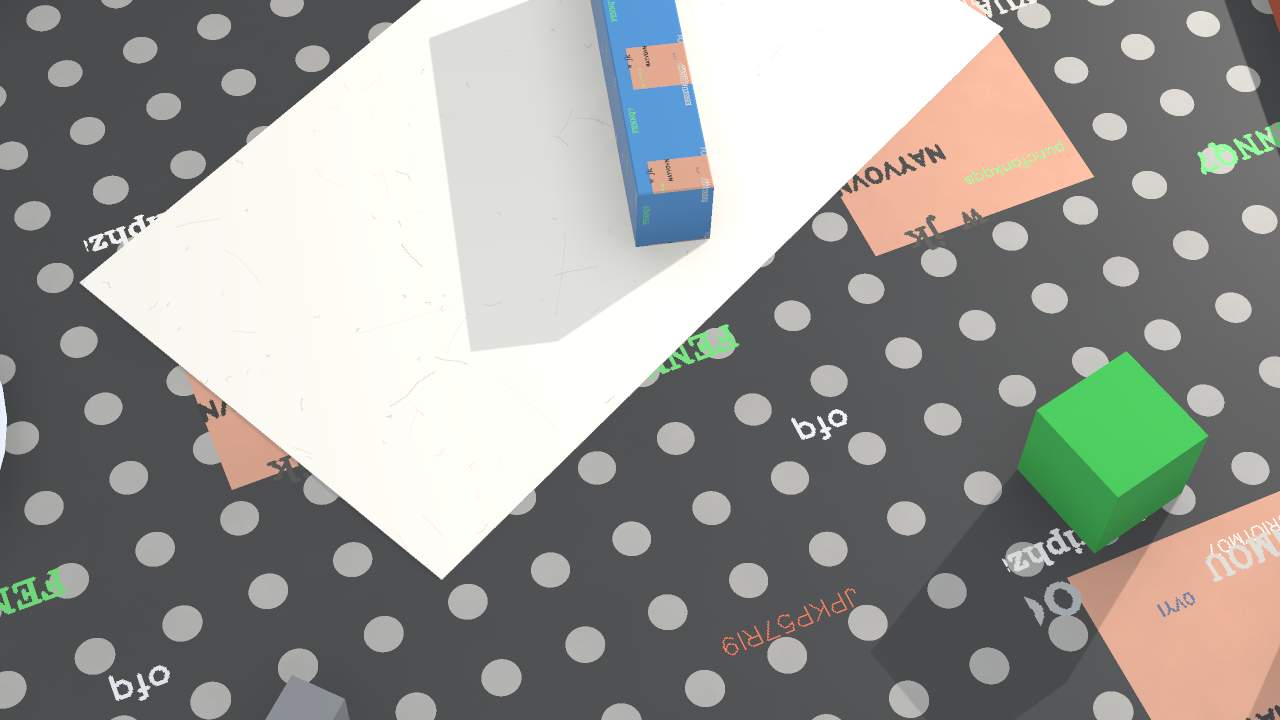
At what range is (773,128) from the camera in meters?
1.194

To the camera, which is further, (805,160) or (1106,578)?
(805,160)

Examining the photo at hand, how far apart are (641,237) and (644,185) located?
3.7 centimetres

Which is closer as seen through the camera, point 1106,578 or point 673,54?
point 1106,578

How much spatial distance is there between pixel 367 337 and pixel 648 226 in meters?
0.150

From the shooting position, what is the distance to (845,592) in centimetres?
105.4

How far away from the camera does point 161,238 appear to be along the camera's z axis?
1.150m

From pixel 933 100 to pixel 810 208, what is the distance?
0.099 metres

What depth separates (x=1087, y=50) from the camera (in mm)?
1227

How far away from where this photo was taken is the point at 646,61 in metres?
1.158

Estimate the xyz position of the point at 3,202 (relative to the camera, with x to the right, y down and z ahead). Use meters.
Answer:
(-0.324, -0.080, 1.160)

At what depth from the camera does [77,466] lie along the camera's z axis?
3.547 feet

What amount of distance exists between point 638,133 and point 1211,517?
335 mm

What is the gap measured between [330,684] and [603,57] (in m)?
0.373

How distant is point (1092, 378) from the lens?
3.455ft

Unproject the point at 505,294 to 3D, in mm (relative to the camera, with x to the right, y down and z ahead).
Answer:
(-67, -33, 1136)

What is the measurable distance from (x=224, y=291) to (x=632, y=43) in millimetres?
242

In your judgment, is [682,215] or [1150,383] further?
[682,215]

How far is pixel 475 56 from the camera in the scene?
47.87 inches

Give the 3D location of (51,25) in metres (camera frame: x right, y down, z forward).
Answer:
(-0.316, -0.180, 1.222)

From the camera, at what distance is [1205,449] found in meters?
1.098
